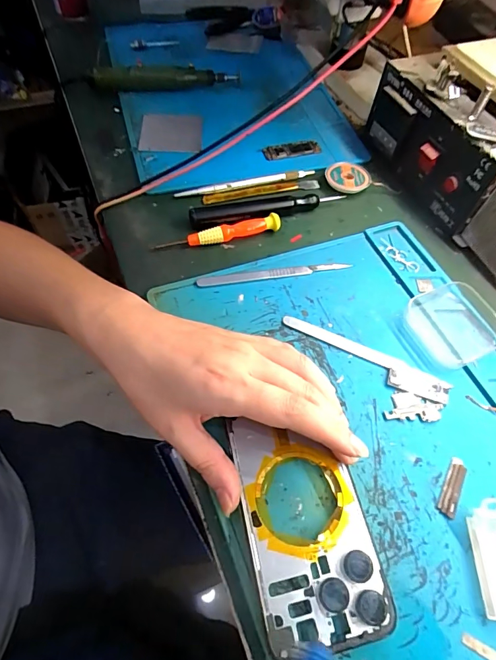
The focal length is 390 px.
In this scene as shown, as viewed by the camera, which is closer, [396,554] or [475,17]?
[396,554]

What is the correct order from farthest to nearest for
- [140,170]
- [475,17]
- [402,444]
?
1. [475,17]
2. [140,170]
3. [402,444]

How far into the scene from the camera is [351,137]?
451 millimetres

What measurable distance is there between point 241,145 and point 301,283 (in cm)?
19.1

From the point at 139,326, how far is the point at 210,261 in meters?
0.114

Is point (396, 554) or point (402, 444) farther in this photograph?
point (402, 444)

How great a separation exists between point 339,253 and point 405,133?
133mm

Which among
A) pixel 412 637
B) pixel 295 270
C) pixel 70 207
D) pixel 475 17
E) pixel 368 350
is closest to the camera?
pixel 412 637

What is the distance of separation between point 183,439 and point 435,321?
21.8 centimetres

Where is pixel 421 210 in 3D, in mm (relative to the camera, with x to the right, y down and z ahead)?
(171, -118, 385)

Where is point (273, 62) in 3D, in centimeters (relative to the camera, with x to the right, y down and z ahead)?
(3.3, -34.7, 50.8)

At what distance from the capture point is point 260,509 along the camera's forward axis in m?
0.232

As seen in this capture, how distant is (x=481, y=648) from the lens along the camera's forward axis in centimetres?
20.8

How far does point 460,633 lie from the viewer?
0.211 metres

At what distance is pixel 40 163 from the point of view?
1.173 meters

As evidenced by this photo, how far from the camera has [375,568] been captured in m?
0.217

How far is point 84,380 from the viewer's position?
3.492ft

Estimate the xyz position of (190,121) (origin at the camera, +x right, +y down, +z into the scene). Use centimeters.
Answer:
(-6.4, -23.4, 43.9)

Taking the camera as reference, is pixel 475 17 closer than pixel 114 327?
No

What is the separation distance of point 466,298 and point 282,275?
0.150m

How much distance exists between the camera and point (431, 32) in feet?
1.741

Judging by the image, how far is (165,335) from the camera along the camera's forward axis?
246mm

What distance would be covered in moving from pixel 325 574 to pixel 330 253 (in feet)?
0.805
